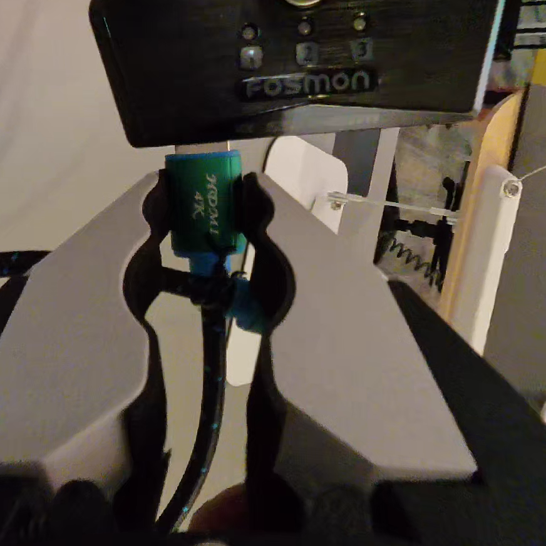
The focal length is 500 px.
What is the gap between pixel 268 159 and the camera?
1.363ft

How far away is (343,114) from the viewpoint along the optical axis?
125 mm

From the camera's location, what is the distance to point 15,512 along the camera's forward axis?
0.058 metres

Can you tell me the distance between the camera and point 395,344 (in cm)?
8.5

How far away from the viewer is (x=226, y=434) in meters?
0.470

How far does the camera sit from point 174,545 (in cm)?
5.4

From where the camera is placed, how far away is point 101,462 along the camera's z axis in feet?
0.223

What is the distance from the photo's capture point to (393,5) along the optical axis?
0.117m
